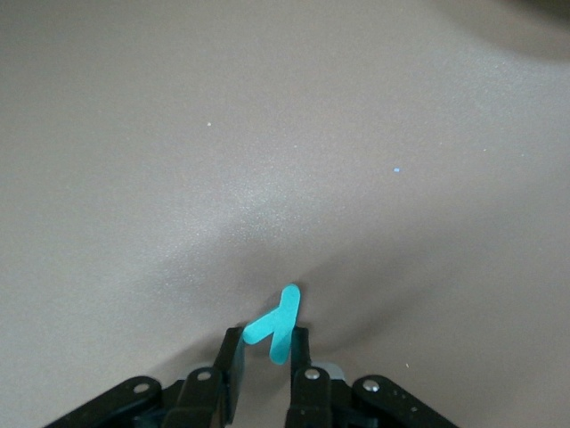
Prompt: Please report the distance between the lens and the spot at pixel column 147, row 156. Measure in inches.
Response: 6.8 in

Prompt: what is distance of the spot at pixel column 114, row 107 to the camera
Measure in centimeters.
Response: 17.5 cm

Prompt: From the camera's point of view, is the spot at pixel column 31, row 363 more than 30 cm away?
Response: nope

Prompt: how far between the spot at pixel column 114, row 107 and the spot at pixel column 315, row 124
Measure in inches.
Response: 4.1 in

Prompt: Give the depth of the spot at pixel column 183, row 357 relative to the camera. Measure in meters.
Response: 0.165 m

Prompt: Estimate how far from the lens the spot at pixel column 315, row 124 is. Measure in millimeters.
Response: 177 mm

